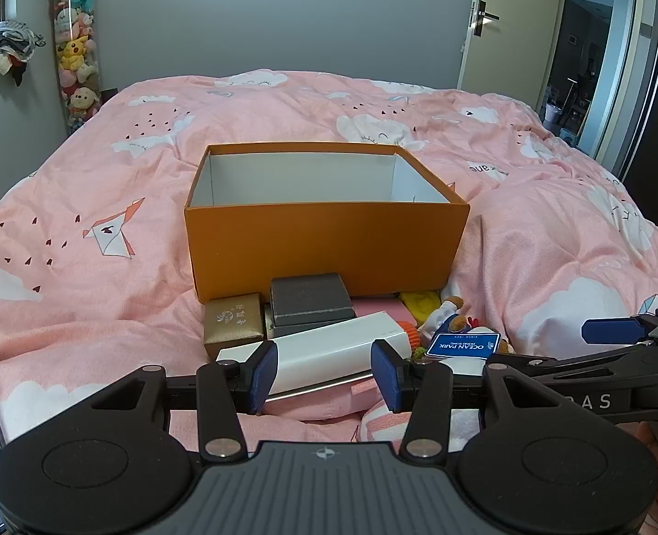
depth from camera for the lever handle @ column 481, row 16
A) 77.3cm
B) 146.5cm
B
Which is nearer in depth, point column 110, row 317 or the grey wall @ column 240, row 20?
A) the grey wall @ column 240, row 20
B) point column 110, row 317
B
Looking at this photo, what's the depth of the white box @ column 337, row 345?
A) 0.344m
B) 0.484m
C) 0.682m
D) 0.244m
D
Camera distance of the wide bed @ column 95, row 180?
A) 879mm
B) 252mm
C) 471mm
C
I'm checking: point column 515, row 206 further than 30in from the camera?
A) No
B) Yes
A
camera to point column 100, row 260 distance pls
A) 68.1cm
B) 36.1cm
B
